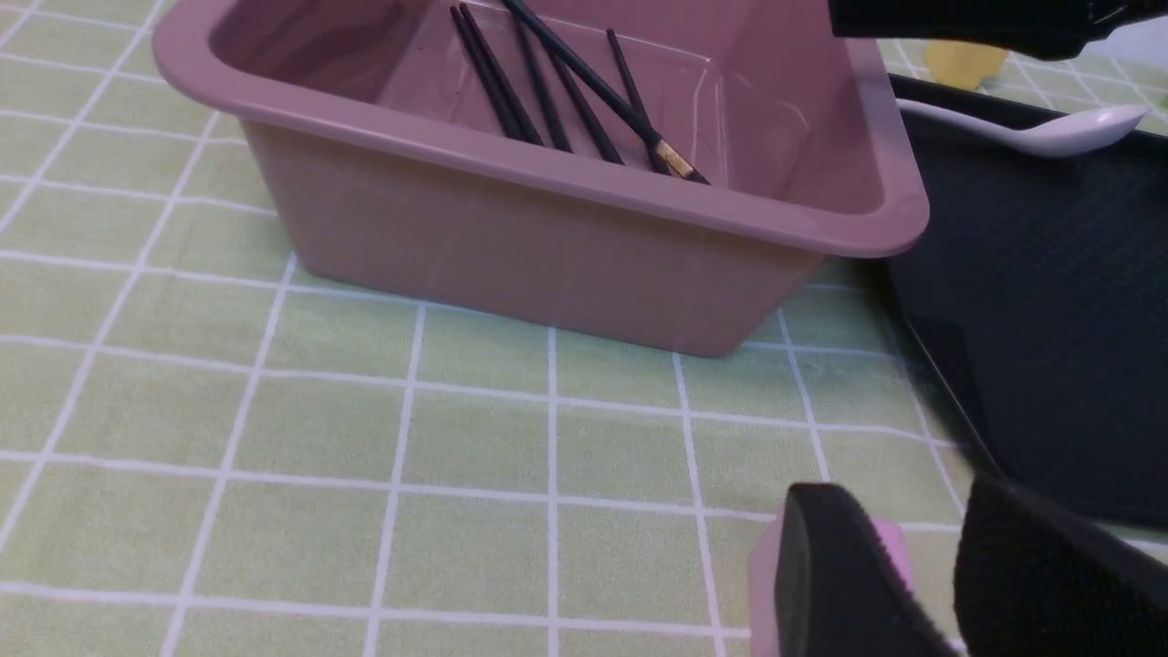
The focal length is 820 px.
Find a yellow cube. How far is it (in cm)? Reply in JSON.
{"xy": [963, 62], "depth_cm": 50.8}
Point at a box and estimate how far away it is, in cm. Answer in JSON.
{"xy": [547, 238], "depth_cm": 24.8}
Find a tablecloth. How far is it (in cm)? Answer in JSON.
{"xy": [319, 438], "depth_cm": 24.8}
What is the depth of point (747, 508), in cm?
26.6
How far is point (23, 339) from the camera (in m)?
0.249
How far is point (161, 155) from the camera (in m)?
0.322
